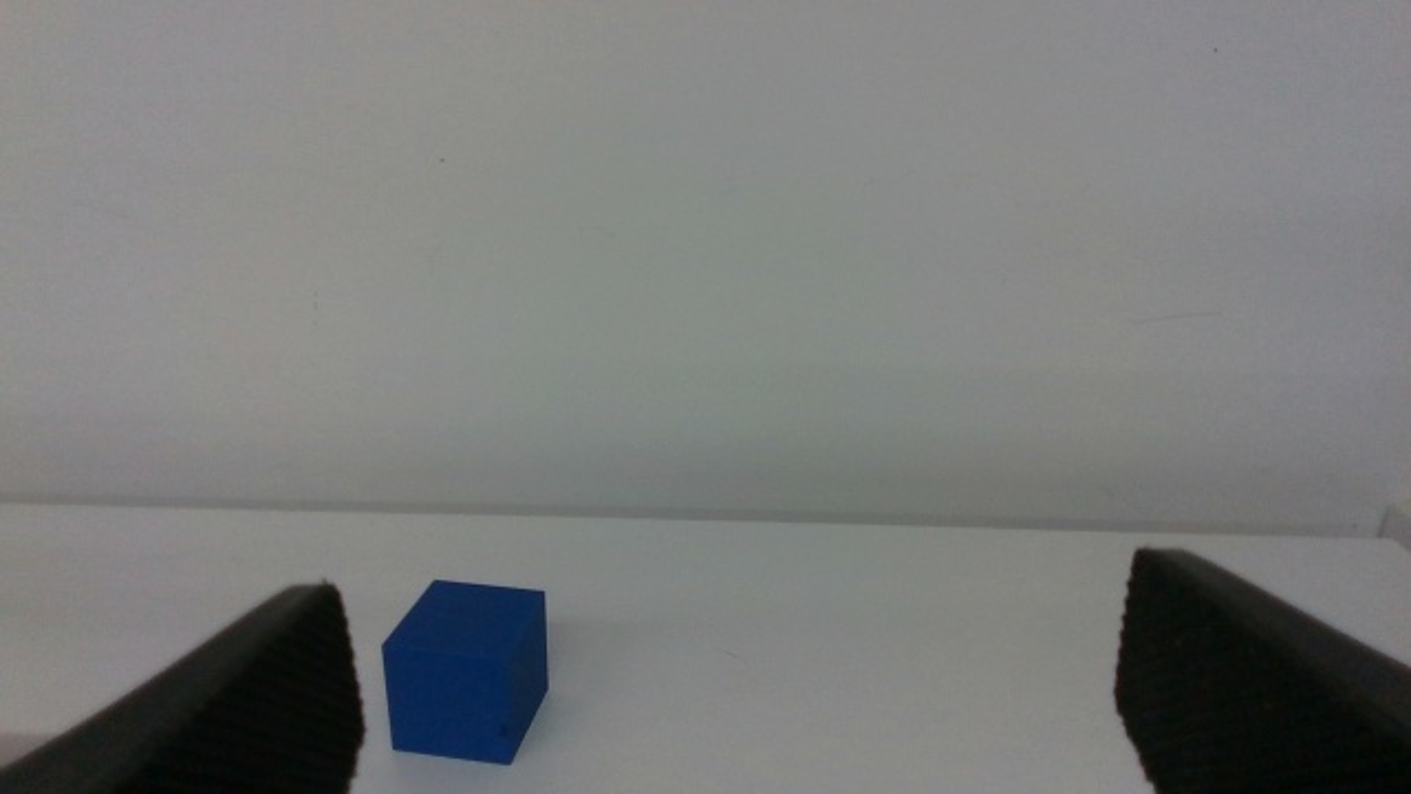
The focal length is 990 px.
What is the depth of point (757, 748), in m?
0.419
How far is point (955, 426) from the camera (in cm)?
63.3
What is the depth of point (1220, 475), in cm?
64.3
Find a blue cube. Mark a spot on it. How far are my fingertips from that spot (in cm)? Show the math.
Where the fingertips would meet: at (752, 671), depth ≈ 11.9 cm
Blue cube: at (468, 642), depth ≈ 40.7 cm
Ahead = object depth - fingertip depth = 40.7 - 11.9 = 28.8 cm
Right of the fingertips ≈ -9.8 cm
Down from the fingertips ≈ 6.6 cm
Straight-line distance = sqrt(ahead^2 + right^2 + down^2) = sqrt(28.8^2 + (-9.8)^2 + 6.6^2) = 31.1 cm
